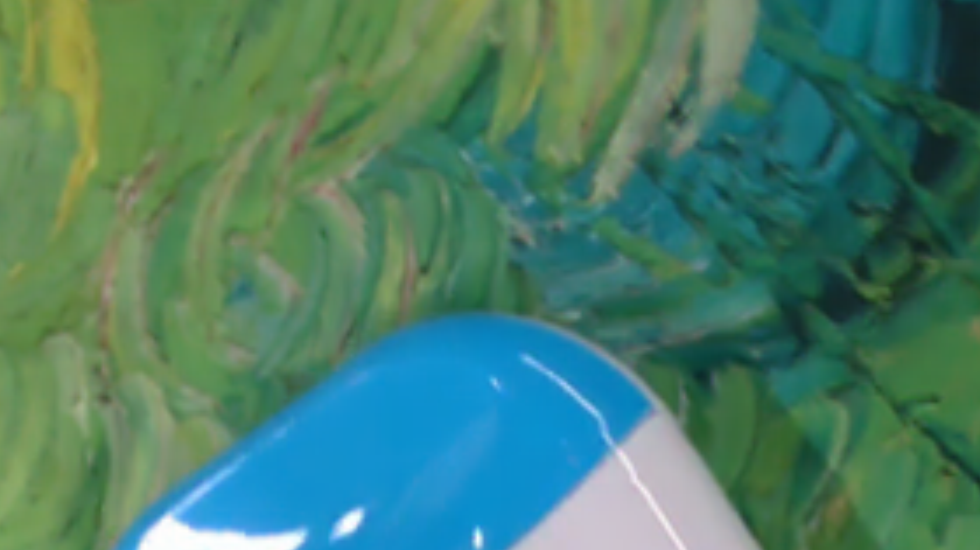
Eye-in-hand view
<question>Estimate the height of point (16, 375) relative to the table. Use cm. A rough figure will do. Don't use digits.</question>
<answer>Zero centimetres.</answer>
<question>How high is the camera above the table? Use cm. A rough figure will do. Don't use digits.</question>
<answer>Thirty centimetres.</answer>
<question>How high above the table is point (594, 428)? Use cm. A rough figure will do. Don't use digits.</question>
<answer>Two centimetres.</answer>
